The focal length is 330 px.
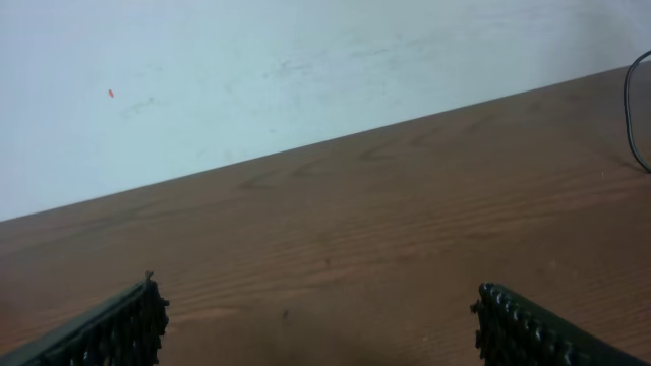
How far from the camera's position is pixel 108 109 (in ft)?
1.717

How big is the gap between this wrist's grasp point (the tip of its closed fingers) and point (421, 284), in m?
0.237

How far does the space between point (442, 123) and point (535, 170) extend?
0.685 feet

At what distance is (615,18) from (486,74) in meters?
0.298

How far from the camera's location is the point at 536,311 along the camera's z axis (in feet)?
0.250

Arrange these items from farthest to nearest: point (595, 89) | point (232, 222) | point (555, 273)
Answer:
point (595, 89), point (232, 222), point (555, 273)

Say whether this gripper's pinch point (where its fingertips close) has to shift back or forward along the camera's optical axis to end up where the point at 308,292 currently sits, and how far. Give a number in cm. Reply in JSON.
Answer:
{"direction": "forward", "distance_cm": 22.5}

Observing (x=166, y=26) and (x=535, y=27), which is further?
(x=535, y=27)

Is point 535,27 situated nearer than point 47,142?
No

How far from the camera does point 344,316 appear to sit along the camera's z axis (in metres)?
0.290

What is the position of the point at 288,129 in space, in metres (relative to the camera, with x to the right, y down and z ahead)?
(-0.072, -0.097, 0.598)

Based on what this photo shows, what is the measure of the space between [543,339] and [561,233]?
1.060 ft

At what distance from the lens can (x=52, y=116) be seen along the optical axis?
51.1 cm

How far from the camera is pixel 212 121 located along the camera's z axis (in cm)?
56.4

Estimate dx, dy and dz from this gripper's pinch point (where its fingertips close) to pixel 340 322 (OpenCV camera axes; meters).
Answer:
(0.011, 0.087, 0.191)

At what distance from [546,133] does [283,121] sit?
1.410 feet

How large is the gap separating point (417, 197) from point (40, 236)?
0.562m

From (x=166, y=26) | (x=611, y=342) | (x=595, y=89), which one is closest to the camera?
(x=611, y=342)

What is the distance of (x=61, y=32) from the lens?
0.469 m

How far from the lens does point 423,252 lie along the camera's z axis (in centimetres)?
34.1

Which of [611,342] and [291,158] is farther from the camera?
[291,158]

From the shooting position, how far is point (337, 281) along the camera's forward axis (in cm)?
32.8

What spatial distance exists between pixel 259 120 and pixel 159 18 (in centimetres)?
20.9

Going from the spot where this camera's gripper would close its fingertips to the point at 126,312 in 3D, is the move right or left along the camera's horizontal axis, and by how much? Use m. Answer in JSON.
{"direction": "left", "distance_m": 0.047}

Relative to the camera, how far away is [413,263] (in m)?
0.330

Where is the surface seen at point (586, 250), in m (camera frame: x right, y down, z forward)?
(0.242, 0.063, 0.307)

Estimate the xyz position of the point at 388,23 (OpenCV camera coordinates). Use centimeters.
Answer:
(10.1, -27.0, 55.7)
